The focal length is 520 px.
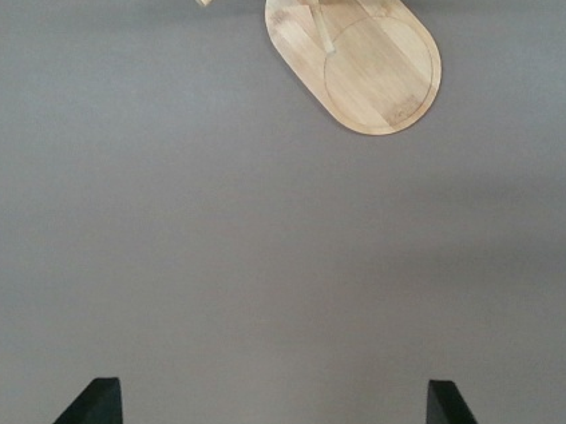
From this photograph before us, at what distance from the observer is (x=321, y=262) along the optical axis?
2.024 ft

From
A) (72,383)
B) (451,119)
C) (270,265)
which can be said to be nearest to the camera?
(451,119)

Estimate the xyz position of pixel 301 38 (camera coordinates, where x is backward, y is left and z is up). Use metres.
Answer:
(-0.567, -0.021, 0.190)

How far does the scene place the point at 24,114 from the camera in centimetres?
61.5

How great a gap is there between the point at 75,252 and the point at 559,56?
1.986ft

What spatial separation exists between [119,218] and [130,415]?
0.26 metres

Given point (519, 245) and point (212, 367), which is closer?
point (519, 245)

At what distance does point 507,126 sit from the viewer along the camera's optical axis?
1.889 feet

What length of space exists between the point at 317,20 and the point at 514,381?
0.49m

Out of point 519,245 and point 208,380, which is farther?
point 208,380

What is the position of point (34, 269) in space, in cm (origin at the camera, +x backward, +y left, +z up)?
(-64.5, 30.4, -7.0)

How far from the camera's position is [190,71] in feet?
1.94

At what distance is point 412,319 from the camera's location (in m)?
0.62

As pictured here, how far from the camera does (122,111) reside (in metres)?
0.61

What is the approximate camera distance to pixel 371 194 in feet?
1.97

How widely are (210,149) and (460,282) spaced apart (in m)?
0.34

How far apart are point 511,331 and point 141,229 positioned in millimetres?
463

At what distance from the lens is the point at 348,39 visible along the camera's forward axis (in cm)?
56.4

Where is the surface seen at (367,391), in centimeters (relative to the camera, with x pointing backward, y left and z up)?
(-63.9, -10.5, -22.3)

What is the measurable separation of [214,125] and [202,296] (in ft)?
0.68

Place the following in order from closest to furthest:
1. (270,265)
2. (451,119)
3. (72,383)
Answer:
(451,119)
(270,265)
(72,383)

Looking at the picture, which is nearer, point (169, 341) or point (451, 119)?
point (451, 119)

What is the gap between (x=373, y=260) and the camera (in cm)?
61.2
